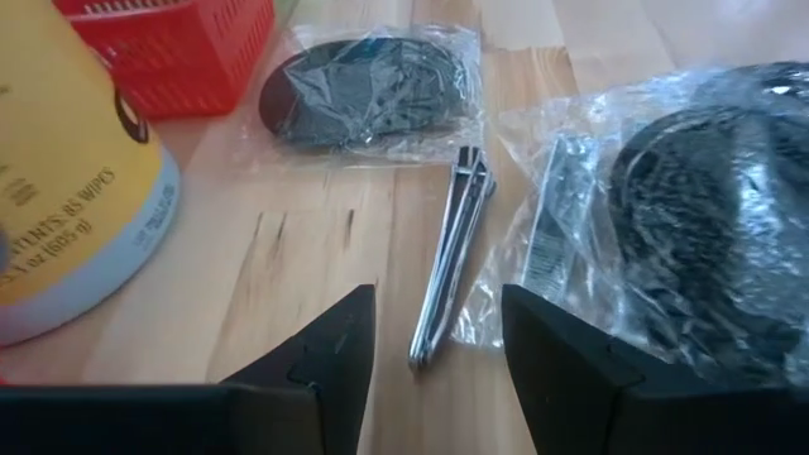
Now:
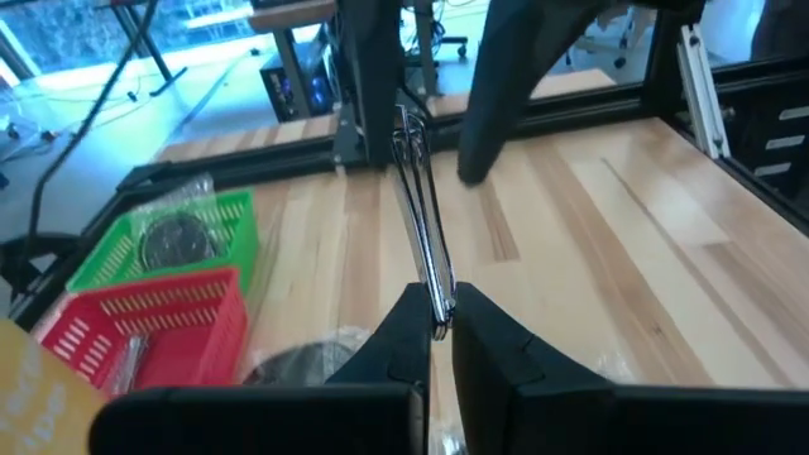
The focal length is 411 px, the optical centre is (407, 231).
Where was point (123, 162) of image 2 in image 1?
out of view
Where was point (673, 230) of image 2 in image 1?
out of view
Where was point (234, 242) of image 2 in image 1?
out of view
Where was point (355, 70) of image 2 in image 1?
moved
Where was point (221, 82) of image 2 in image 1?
out of view
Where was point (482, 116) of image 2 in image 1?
moved
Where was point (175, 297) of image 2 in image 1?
out of view
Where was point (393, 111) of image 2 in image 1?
moved
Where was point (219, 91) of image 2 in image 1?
out of view
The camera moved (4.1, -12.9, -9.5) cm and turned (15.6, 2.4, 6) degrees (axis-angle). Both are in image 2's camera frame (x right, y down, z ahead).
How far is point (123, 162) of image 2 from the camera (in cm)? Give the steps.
Same point in image 1: out of view, so can't triangulate
Estimated depth ≈ 274.5 cm
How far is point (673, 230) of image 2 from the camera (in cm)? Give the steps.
Same point in image 1: out of view, so can't triangulate
Estimated depth ≈ 36.3 cm
